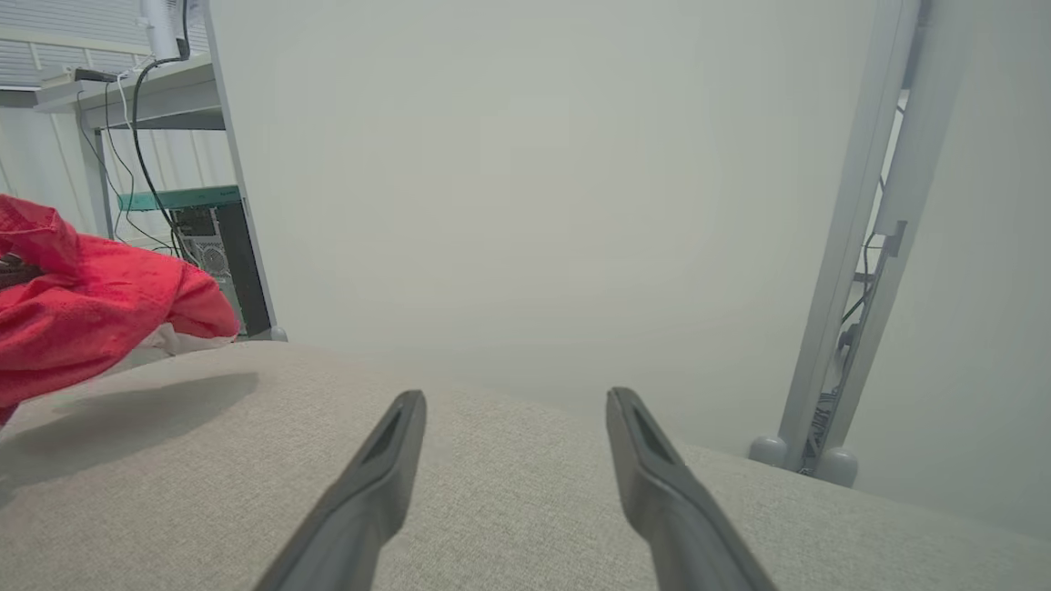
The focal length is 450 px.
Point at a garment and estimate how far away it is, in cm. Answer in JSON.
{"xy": [26, 339], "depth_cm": 25.1}
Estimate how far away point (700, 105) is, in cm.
48.0
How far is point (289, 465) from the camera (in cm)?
28.3
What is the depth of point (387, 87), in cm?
66.5
